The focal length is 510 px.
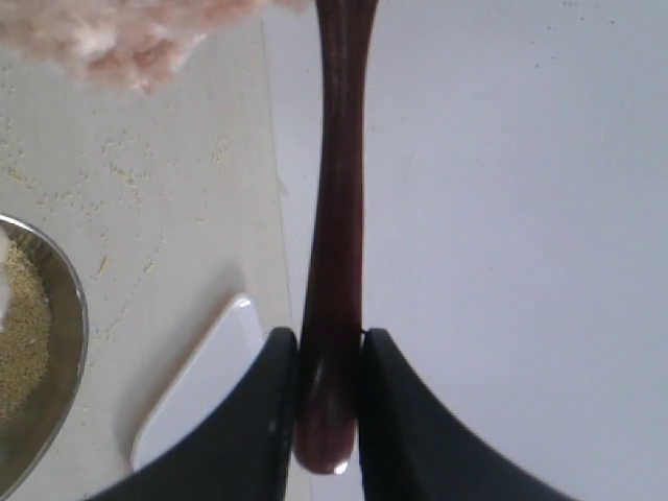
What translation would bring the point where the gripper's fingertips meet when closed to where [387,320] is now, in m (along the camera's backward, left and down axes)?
(-0.492, -0.067, 0.077)

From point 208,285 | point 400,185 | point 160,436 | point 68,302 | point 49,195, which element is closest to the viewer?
point 68,302

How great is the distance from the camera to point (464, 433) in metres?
0.077

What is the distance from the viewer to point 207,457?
0.068 metres

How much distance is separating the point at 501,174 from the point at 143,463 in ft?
1.313

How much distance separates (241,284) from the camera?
0.539 meters

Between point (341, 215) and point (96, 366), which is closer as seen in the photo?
point (341, 215)

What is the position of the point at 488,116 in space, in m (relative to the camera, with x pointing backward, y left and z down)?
(-0.473, -0.144, -0.103)

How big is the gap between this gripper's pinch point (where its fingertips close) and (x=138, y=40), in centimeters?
10.8

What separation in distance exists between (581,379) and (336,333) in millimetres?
524

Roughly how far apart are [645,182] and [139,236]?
0.420m

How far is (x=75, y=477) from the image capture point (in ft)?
1.172

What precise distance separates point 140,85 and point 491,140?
380 millimetres

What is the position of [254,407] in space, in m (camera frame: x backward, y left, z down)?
(-0.082, 0.012, 0.028)

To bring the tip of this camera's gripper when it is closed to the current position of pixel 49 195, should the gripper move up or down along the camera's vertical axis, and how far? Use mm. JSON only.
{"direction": "up", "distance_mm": 52}

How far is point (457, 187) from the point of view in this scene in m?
0.512

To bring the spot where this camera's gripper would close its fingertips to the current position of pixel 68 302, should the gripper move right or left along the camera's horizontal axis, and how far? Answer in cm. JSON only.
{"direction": "left", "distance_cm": 13.4}

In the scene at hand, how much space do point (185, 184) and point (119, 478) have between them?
23.5 centimetres

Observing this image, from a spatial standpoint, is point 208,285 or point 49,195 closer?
point 49,195

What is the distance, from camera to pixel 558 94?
0.444 meters

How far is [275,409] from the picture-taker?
82 mm

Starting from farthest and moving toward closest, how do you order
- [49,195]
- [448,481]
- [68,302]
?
[49,195], [68,302], [448,481]

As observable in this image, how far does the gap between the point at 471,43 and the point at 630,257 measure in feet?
0.796

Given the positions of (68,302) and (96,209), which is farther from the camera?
(96,209)

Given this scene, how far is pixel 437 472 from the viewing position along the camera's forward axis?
0.216 ft

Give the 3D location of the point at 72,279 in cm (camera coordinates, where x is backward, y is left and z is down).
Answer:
(-25.7, 12.9, 2.5)

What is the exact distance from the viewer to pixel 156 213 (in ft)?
1.328
